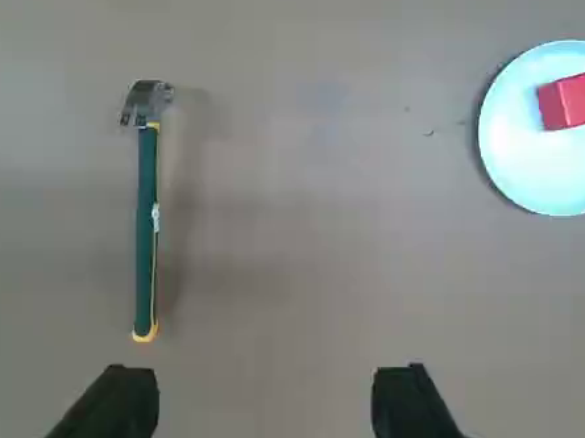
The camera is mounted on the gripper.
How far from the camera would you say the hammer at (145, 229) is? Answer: Looks like 53.2 cm.
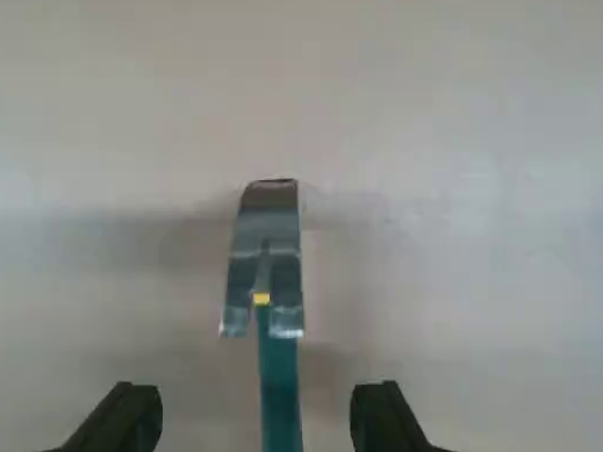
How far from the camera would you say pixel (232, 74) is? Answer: Looks like 22.2 cm.
